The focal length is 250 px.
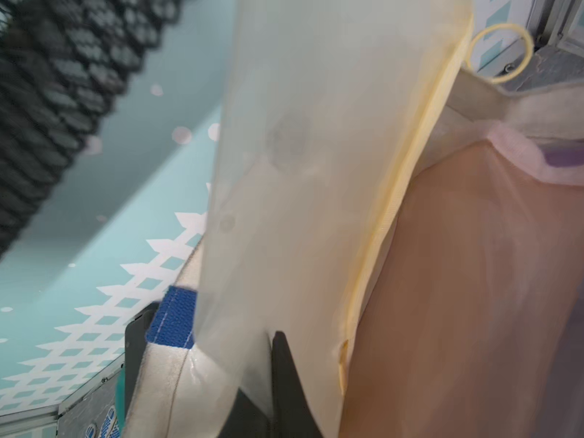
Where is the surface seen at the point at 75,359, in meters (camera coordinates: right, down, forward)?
(-0.450, 0.272, 0.478)

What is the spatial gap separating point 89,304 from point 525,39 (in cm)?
72.7

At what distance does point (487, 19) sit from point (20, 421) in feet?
3.693

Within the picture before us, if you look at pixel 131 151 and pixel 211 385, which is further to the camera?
pixel 131 151

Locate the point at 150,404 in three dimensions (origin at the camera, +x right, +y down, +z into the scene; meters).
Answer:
(-0.095, 0.115, 0.159)

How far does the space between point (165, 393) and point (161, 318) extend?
48mm

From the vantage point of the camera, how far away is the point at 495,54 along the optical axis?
355mm

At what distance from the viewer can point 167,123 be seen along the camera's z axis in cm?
23.2

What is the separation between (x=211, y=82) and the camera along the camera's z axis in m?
0.223

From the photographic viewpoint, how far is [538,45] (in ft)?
1.126

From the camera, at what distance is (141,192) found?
0.274m

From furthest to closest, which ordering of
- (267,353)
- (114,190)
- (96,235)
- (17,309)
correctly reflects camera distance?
(17,309)
(96,235)
(114,190)
(267,353)

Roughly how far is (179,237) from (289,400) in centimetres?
33.7

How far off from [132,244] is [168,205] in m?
0.082

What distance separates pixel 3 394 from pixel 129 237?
49.9 centimetres

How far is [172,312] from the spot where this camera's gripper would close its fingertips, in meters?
0.111

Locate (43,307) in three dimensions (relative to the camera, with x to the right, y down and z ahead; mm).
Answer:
(-370, 123, 337)

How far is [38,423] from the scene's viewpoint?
566 millimetres

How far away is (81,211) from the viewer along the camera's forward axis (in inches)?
10.12

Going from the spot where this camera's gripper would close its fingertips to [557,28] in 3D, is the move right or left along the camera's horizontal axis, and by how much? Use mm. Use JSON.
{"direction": "right", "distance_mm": 336}

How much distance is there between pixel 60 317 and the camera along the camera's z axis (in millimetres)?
367

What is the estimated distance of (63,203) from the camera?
0.793ft

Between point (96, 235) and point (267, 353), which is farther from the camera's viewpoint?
point (96, 235)

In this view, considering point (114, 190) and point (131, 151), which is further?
point (114, 190)

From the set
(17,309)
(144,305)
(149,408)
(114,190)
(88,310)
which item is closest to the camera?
(149,408)

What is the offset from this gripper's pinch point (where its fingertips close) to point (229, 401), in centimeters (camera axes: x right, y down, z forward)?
(-4.5, 9.2, 10.5)

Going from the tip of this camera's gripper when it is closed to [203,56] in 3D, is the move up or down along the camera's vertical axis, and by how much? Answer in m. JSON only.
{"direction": "up", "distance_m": 0.181}
